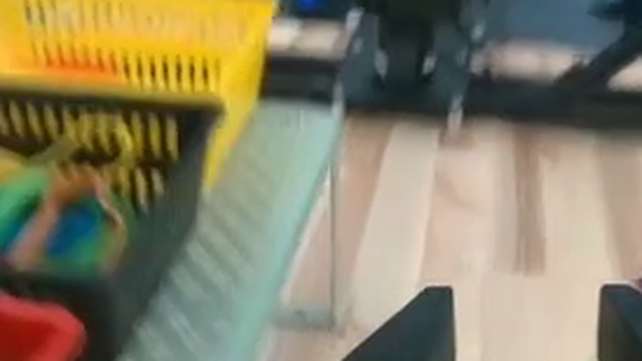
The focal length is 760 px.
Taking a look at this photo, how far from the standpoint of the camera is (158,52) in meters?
0.428

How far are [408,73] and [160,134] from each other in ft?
1.308

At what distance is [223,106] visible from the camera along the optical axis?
317 millimetres

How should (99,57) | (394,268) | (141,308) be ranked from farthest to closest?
(394,268), (99,57), (141,308)

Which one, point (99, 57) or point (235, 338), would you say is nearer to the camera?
point (235, 338)

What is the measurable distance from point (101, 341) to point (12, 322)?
4.9 centimetres

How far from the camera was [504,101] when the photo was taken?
0.709 metres

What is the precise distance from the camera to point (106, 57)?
43.3 cm

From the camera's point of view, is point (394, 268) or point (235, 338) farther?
point (394, 268)

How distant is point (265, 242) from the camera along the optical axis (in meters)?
0.331

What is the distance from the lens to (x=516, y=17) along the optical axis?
284.0cm

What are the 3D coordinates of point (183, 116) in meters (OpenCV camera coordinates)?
(-0.053, -0.026, 0.321)

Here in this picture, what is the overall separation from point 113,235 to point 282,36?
60.5 centimetres

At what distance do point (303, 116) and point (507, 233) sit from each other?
0.216 metres

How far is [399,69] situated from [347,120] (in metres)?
0.069

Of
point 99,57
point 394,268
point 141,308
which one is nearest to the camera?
point 141,308

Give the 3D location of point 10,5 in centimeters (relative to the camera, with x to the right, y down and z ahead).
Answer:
(-15.8, -9.1, 43.1)

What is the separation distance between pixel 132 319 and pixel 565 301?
319 millimetres

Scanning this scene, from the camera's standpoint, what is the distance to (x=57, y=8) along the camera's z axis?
16.98 inches

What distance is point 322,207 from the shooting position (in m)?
0.592

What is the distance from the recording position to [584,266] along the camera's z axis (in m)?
0.525

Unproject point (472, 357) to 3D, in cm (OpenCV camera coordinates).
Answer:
(9.3, 10.8, 45.5)

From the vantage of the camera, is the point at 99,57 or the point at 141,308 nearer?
the point at 141,308
